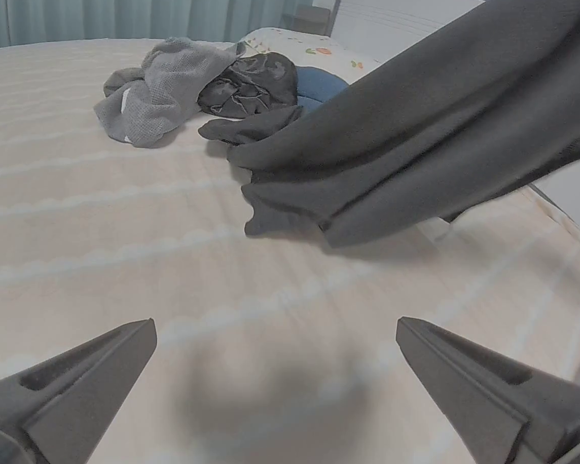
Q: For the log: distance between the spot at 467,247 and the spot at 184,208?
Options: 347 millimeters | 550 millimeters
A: 347 millimeters
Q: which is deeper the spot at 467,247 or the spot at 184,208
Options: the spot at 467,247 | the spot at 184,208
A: the spot at 467,247
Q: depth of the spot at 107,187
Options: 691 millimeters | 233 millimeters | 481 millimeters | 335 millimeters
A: 233 millimeters
